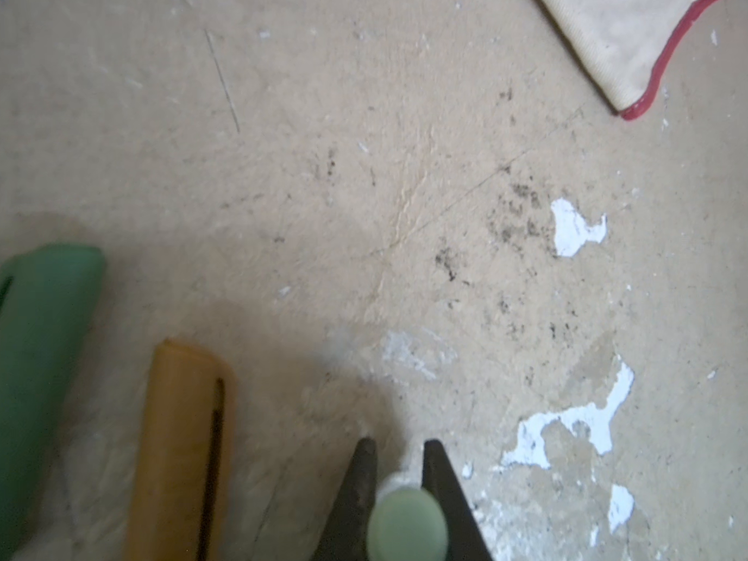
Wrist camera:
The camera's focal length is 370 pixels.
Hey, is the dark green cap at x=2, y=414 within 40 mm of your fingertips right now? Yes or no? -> No.
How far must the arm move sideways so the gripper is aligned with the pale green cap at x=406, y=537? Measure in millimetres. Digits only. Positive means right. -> +1
